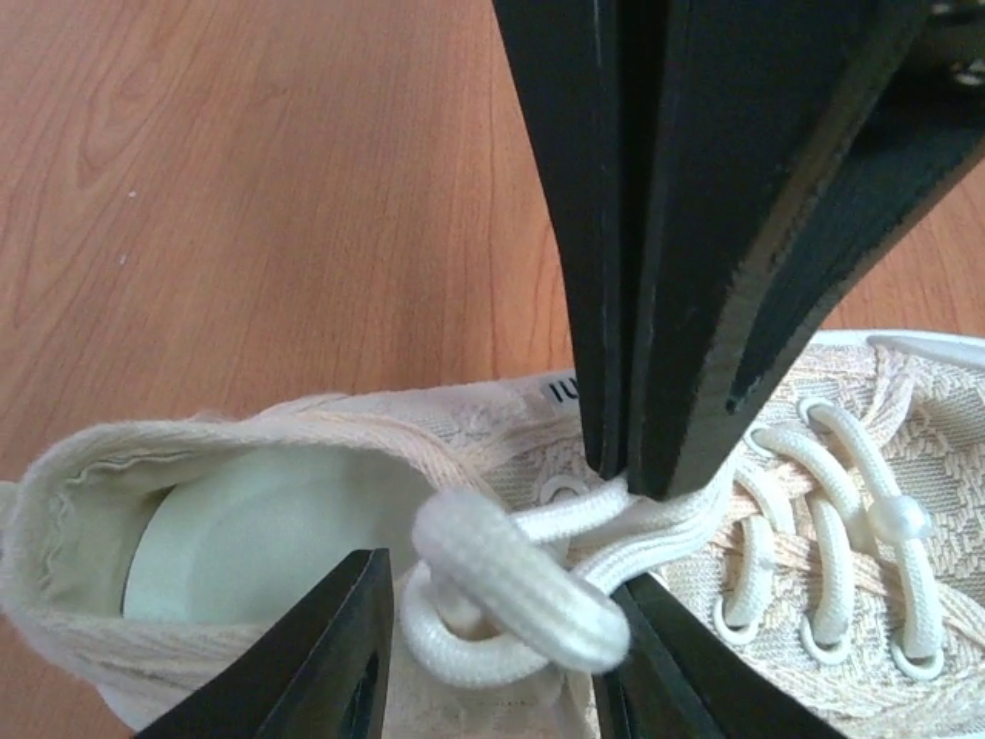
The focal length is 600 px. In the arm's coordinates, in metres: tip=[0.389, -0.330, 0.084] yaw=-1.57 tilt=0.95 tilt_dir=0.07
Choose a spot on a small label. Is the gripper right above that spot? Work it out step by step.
Small label: pixel (559, 388)
Spot straight below the gripper: (491, 589)
Error right in the image ≈ 0.013 m
Error up in the image ≈ 0.038 m
Image right, in the arm's axes = (cos(yaw), sin(yaw)) = (cos(-1.57), sin(-1.57)) = (0.001, -1.000)
Image up, in the arm's axes = (-sin(yaw), cos(yaw)) = (1.000, 0.001)
Move = error right × image right + error up × image up = 0.013 × (0.001, -1.000) + 0.038 × (1.000, 0.001) = (0.038, -0.013) m
Target = tip + move = (0.389, -0.330) + (0.038, -0.013) = (0.427, -0.343) m
Distance to move = √(0.038² + (-0.013)²) = 0.040 m
Lined up (within 0.02 m)? 0.040 ≥ 0.02, so no
